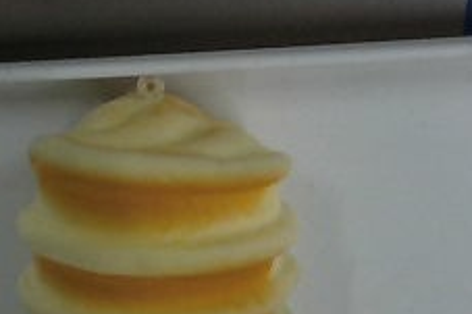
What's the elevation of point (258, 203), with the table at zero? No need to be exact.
3 centimetres

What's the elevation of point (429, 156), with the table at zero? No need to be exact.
0 centimetres

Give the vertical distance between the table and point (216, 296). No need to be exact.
4 centimetres

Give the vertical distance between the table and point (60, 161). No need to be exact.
3 centimetres

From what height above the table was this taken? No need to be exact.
22 centimetres

